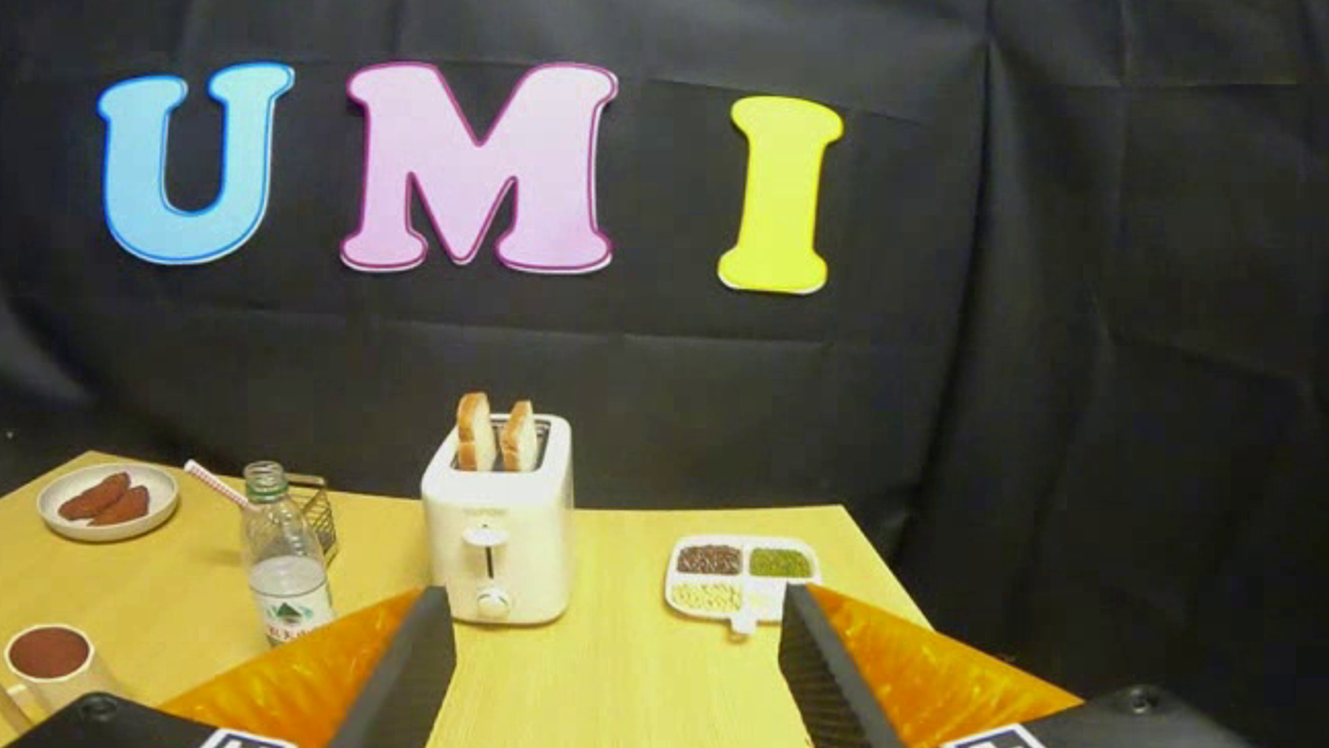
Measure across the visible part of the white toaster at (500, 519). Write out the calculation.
Actual size ≈ 12.3 cm
Edges: (426, 519), (572, 519)
Size in pixels = 572 - 426 = 146 px
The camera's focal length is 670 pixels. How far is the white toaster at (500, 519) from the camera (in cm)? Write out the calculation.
Distance = focal length · actual size / size in pixels = 670 · 12.3 / 146 = 56.4 cm
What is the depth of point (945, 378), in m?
0.934
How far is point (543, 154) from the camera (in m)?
0.824
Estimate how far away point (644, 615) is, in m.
0.582
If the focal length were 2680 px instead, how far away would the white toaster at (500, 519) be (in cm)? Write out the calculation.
Distance = focal length · actual size / size in pixels = 2680 · 12.3 / 146 = 225.8 cm
